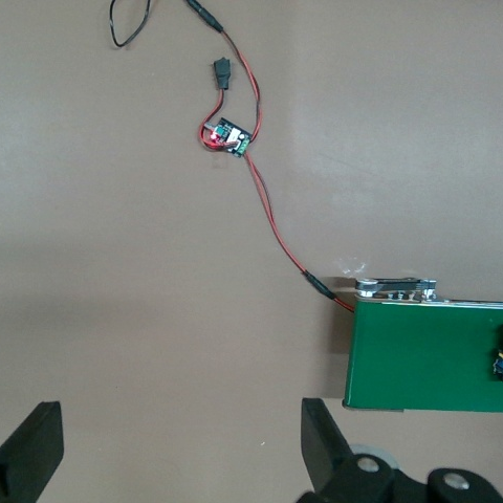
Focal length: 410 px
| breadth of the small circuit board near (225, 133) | 3.5 cm. |
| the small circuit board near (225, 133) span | 5.2 cm. |
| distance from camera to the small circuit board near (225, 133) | 54.9 cm. |
